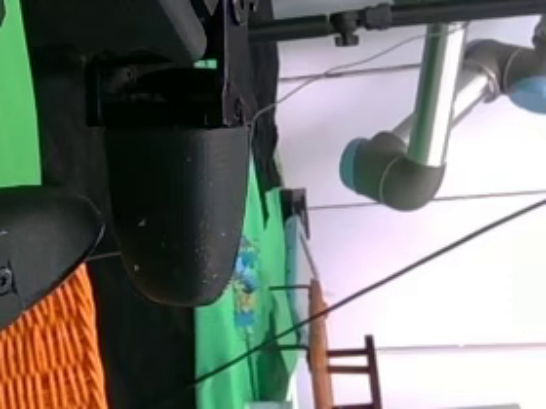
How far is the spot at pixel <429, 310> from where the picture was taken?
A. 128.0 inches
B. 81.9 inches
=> B
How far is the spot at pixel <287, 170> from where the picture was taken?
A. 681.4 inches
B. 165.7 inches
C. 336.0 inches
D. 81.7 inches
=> D
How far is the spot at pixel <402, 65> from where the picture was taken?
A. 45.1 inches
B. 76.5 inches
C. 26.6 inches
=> B
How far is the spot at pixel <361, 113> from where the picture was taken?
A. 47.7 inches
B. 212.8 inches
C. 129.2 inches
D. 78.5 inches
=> D
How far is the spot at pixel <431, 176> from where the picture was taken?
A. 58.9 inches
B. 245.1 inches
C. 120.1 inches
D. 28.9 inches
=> A
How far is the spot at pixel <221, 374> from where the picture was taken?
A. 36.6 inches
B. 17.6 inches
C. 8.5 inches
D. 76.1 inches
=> A
